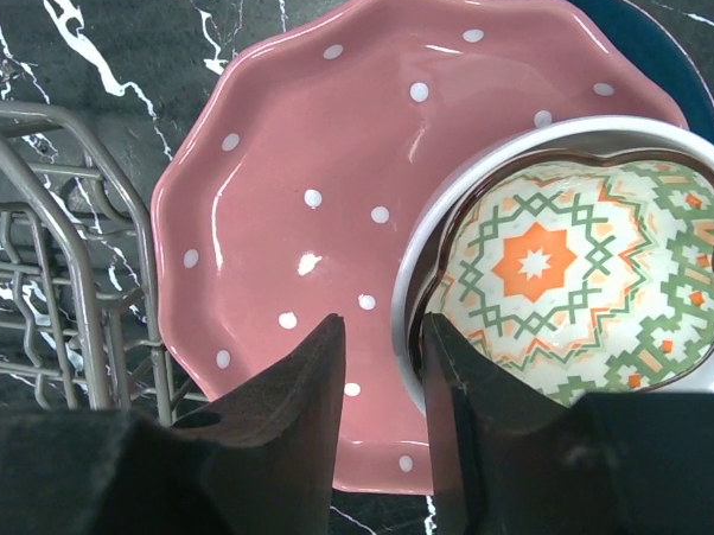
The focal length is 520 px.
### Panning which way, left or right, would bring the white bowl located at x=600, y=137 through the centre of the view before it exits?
Right.

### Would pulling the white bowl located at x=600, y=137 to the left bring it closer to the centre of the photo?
Yes.

